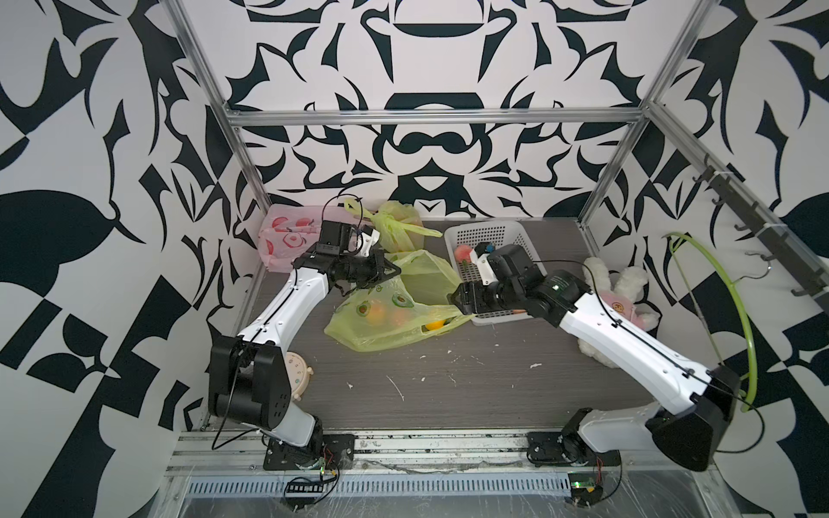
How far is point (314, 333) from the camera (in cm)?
92.5
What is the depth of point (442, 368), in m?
0.878
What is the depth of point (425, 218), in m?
1.239
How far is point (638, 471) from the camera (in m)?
0.726
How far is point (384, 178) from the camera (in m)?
1.139
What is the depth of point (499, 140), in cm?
102.8
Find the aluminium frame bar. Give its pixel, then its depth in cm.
(381, 117), 95.9 cm
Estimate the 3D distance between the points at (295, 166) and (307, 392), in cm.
70.1
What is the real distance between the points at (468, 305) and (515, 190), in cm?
65.9
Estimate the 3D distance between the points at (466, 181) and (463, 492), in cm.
89.0
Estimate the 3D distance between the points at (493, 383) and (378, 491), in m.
0.367
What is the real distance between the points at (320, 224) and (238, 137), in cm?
35.7
